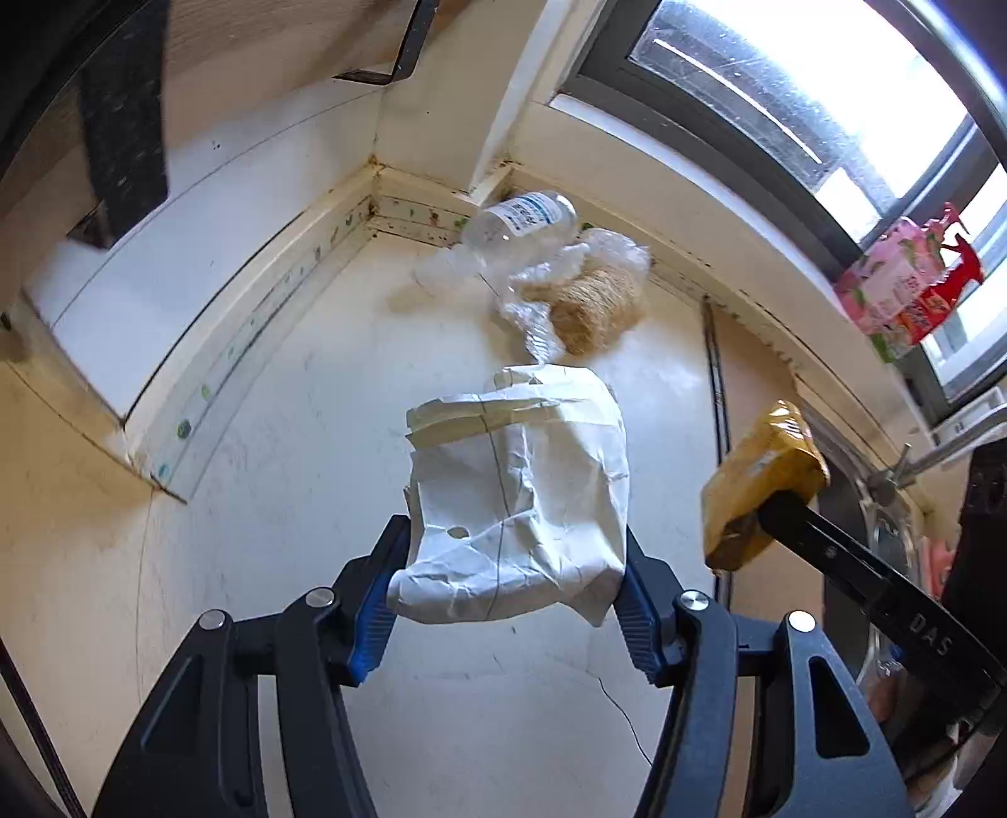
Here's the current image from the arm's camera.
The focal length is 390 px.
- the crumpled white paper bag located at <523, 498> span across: 5.3 centimeters
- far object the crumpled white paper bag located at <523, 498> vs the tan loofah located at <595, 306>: the tan loofah
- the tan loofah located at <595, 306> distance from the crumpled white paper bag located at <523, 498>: 17.7 centimeters
